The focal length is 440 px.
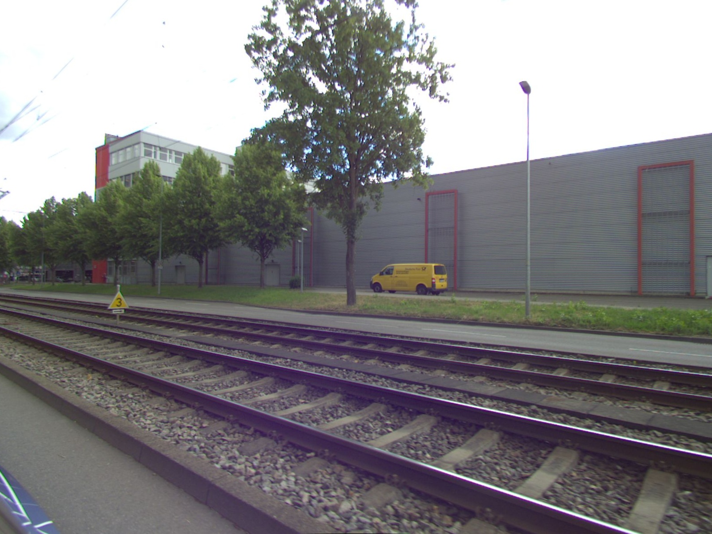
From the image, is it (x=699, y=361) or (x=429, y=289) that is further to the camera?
(x=429, y=289)

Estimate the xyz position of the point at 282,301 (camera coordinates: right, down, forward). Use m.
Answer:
(-4.40, 2.05, 26.67)

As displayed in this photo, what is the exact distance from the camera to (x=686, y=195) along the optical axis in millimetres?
25292

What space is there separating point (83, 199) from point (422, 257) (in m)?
49.9

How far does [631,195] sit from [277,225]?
79.6 feet

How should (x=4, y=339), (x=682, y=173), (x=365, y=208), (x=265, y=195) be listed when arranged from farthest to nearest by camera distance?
(x=265, y=195), (x=682, y=173), (x=365, y=208), (x=4, y=339)

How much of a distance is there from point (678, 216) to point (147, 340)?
92.7ft

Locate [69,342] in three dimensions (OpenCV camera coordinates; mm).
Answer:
(-6768, 1731, 10552)

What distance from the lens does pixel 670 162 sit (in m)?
25.8

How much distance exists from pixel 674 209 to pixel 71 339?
2970cm

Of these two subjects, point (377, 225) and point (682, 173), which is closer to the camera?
point (682, 173)

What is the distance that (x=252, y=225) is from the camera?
36.0 m

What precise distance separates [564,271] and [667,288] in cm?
560

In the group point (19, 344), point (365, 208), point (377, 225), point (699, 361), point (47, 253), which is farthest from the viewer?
point (47, 253)

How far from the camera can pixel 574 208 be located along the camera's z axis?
28940 mm

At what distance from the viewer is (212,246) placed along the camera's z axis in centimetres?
4177

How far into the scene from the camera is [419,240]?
3602 centimetres

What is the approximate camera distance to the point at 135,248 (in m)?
47.1

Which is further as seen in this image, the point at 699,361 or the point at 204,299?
the point at 204,299

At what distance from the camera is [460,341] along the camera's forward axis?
11.0 m

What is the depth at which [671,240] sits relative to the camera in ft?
84.1

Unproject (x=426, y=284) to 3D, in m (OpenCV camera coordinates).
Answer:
(4.28, 1.02, 26.70)

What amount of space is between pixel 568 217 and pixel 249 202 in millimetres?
23614
